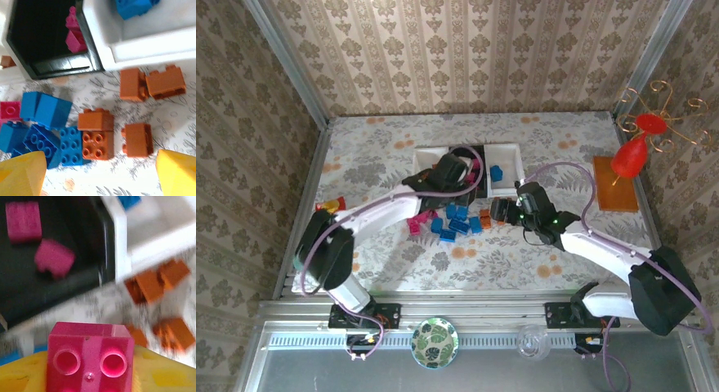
The magenta lego at (89,360) is at a depth of 7 centimeters.
By my estimate, the surface at (86,224) is 18 centimeters from the camera.
The surface at (23,374) is at a depth of 7 centimeters.
The straight-line distance between the surface at (140,293) and the magenta lego at (89,360) is 17 centimeters.
